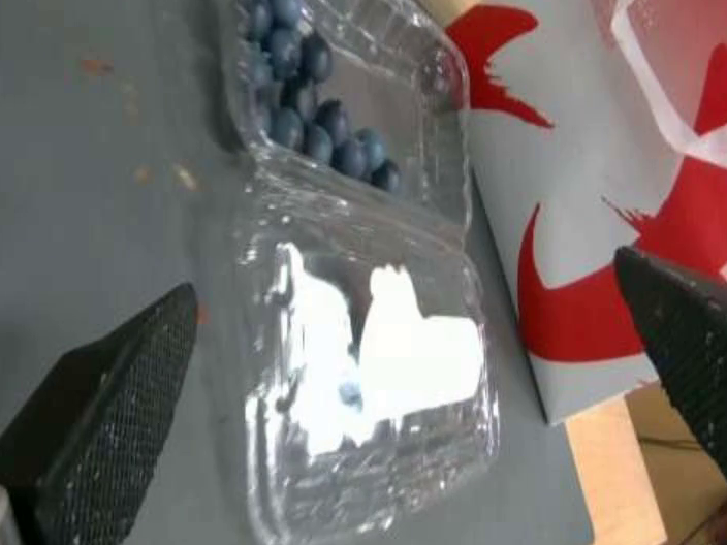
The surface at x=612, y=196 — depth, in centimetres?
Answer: That's 36.6 centimetres.
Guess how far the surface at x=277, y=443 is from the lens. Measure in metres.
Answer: Depth: 0.191 metres.
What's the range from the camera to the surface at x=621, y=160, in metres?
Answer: Roughly 0.360 metres from the viewpoint.
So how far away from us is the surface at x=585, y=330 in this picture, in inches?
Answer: It's roughly 15.4 inches from the lens.
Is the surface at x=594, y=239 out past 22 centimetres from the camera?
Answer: Yes
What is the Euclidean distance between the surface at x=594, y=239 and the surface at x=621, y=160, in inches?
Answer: 1.9 inches
